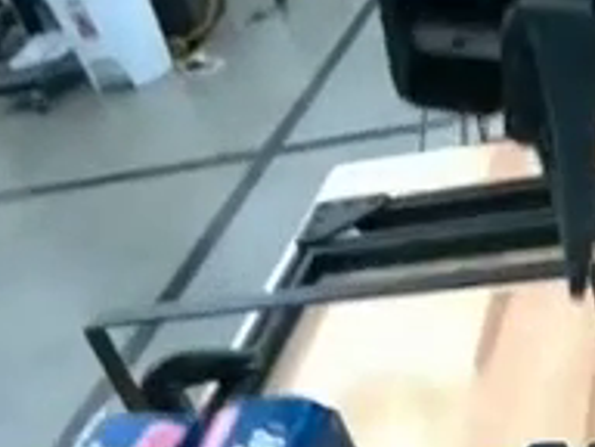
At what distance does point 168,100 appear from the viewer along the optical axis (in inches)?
166.04

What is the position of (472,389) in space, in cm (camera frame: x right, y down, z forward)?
(10.3, 9.8, 58.0)

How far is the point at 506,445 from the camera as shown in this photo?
1.728 ft

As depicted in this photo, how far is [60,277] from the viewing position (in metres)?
3.109

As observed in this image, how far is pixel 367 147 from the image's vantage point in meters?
3.239

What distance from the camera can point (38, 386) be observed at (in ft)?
8.503

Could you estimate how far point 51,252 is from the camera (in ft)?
10.795

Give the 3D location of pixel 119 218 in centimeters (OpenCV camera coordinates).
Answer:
(-54.2, -0.7, 333.9)

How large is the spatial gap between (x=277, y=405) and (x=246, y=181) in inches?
116.19

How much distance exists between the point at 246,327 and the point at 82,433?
5.806 ft

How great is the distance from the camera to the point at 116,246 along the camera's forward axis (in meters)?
3.159

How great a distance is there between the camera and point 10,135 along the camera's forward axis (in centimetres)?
441.0

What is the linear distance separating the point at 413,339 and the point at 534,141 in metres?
0.357

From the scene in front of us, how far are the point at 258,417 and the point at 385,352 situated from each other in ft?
1.052

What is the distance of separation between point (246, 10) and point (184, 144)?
1.463m

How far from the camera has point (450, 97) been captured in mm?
326

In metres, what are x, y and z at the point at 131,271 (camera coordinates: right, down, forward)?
(-0.453, 0.142, 2.981)
